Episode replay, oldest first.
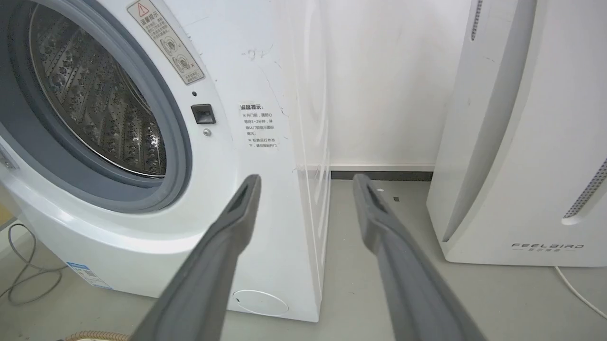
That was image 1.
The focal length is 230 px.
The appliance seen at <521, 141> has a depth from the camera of 350 millimetres.
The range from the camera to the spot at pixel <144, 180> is 440 millimetres.
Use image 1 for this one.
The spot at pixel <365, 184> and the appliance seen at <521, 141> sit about 402 millimetres from each other.
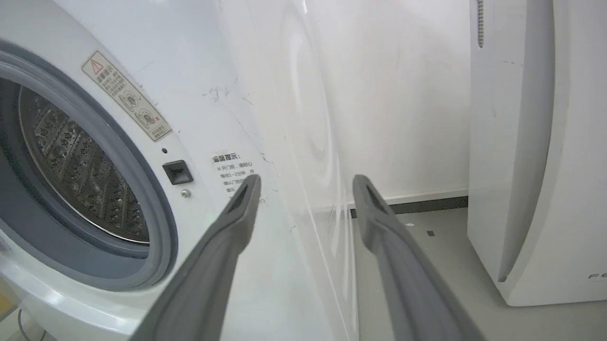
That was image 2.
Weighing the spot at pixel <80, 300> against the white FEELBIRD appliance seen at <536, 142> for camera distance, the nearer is the white FEELBIRD appliance seen at <536, 142>.
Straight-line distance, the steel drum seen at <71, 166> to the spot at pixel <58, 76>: 325 millimetres.
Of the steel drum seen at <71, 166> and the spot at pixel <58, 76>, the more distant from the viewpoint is the steel drum seen at <71, 166>.
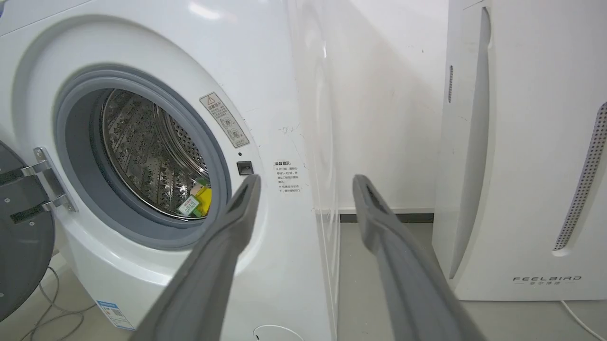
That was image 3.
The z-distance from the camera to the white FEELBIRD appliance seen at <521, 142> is 392 millimetres.
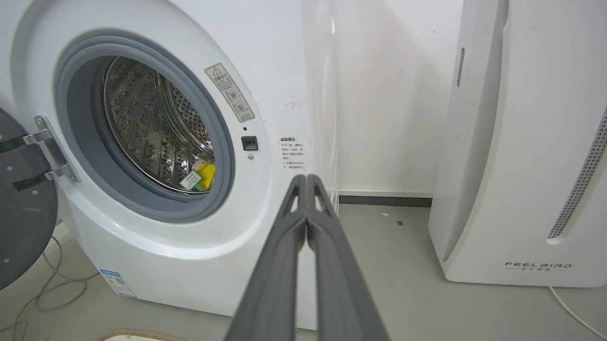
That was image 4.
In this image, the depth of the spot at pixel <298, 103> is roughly 284 millimetres.
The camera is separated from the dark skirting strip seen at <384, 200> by 897 millimetres.
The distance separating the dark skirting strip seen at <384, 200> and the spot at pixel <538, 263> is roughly 457 millimetres.
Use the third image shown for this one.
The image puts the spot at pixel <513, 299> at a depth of 553 millimetres.
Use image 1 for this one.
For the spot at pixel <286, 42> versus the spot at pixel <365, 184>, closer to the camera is the spot at pixel <365, 184>.
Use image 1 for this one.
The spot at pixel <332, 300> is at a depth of 537 millimetres.
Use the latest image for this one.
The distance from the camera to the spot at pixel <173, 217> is 454 millimetres.
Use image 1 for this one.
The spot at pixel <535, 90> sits 310 millimetres from the camera.
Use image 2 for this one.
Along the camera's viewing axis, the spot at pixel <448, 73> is 557 millimetres out.
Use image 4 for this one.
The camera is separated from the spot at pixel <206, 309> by 581 millimetres.
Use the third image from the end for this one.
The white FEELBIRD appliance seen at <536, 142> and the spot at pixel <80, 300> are 764 millimetres apart.
